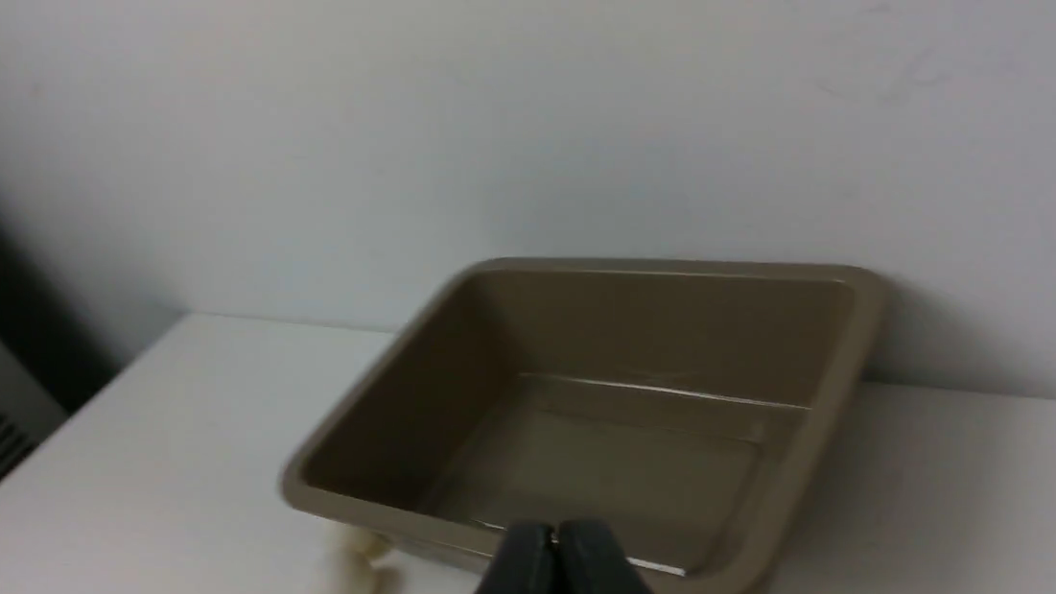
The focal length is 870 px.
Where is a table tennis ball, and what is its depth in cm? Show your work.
Position in the image: (342, 574)
Endpoints: (308, 583), (375, 583)
Size in pixels = 375 − 308 = 67 px
True size ≈ 4.1 cm
Depth = focal length × true size / size in pixels = 870 × 4.1 / 67 = 53.2 cm
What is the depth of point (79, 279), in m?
1.038
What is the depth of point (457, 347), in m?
0.617
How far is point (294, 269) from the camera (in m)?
0.794
